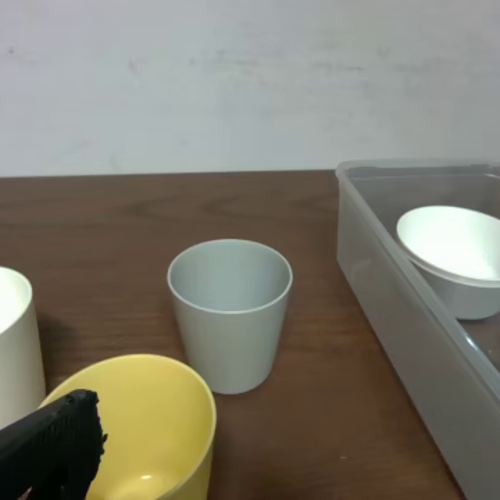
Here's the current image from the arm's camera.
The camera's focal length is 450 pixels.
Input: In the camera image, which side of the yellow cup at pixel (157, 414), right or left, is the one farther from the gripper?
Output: left
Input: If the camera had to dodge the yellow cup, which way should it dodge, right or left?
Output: right
